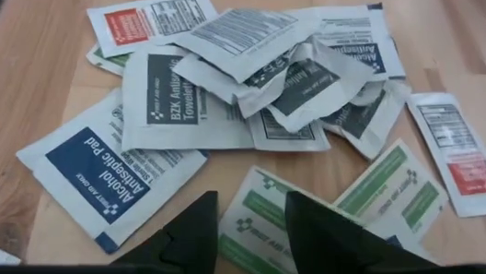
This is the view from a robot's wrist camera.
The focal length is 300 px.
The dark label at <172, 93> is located 0.06 meters from the end effector's fingertips.
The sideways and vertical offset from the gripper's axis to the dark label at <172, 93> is 0.03 meters left and 0.04 meters up.
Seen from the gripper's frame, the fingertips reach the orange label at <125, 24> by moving 0.06 meters left, 0.07 meters up and 0.06 meters forward.
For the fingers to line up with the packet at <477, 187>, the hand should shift 0.10 meters right.
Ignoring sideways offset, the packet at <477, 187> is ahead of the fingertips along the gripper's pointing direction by 0.02 meters.
